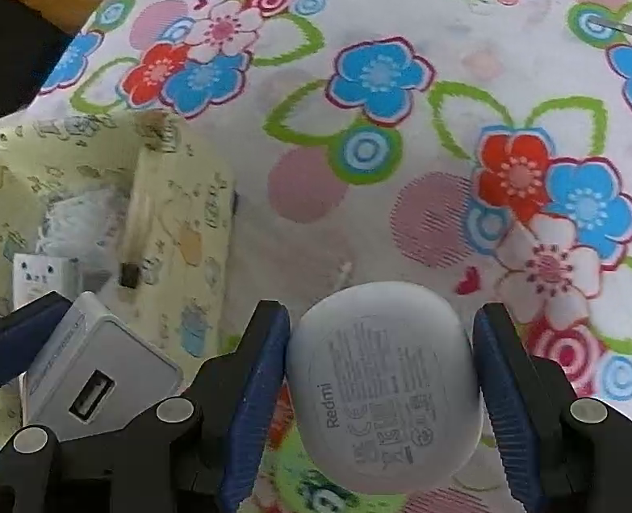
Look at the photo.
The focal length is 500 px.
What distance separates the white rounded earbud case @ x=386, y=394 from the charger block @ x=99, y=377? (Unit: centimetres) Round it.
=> approx 7 cm
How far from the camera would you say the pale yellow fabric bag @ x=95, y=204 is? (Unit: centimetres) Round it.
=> 30 cm, roughly.
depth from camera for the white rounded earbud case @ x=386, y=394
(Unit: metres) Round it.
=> The depth is 0.11 m.
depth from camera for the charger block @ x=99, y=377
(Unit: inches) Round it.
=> Looks like 4 in.
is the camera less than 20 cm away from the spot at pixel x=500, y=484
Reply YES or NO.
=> NO
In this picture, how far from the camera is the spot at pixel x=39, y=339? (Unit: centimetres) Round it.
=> 13 cm from the camera.
